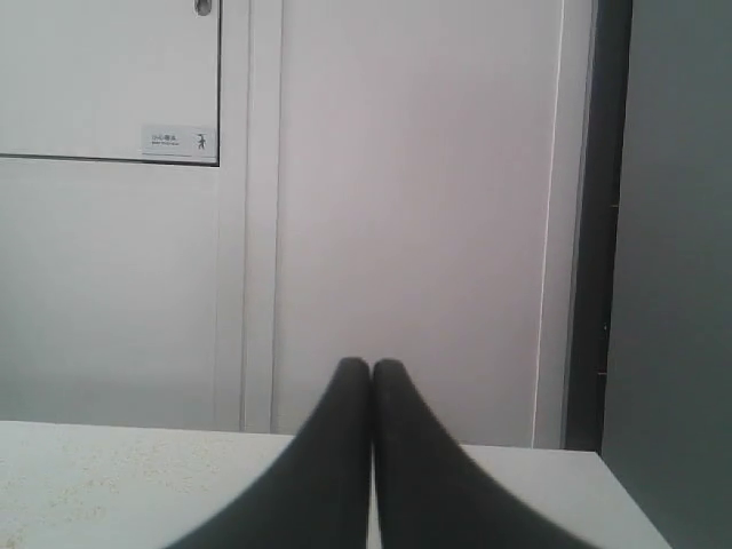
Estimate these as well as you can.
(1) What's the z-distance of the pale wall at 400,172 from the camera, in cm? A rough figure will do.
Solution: 107 centimetres.
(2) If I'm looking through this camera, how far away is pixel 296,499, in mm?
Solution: 68 millimetres.
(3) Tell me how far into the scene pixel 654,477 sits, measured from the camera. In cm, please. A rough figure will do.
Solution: 78 centimetres.
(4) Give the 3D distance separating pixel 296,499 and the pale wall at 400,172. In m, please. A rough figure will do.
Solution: 1.02 metres.
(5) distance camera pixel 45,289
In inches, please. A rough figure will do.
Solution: 43 inches.
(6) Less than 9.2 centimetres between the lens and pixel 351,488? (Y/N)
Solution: Y.
